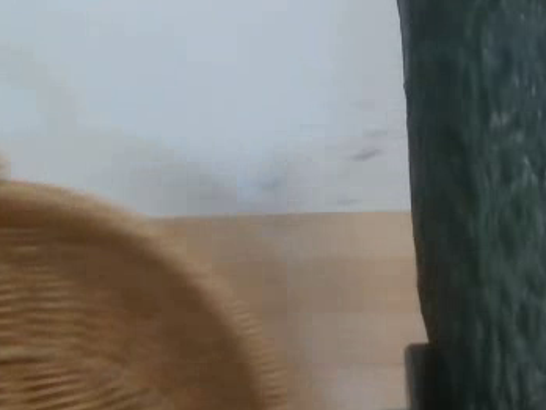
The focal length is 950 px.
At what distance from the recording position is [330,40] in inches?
18.41

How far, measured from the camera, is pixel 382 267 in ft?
1.296

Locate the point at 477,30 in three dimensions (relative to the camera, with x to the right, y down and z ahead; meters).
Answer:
(0.035, -0.030, 0.163)

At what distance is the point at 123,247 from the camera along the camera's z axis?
1.141 ft

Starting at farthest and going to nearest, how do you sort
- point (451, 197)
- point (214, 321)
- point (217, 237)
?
point (217, 237), point (214, 321), point (451, 197)

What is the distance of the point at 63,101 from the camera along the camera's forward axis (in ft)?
1.542

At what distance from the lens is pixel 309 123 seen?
17.63 inches

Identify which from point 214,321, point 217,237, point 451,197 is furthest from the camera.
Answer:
point 217,237

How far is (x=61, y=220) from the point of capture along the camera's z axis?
0.356 metres

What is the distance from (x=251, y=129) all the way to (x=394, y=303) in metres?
0.116

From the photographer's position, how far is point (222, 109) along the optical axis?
458mm

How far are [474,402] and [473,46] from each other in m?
0.061

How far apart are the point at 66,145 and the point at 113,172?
0.028 meters

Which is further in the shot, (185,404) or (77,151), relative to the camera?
(77,151)

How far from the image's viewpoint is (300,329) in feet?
1.274

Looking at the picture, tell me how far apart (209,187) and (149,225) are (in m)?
0.101

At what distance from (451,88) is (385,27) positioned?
0.312 m

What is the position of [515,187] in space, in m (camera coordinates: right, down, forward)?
(0.041, -0.003, 0.158)

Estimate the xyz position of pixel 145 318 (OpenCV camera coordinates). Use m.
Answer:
(-0.048, 0.043, 0.360)

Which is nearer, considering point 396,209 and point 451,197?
point 451,197

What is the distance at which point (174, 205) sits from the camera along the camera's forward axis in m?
0.436

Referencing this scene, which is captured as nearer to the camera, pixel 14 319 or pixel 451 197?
pixel 451 197
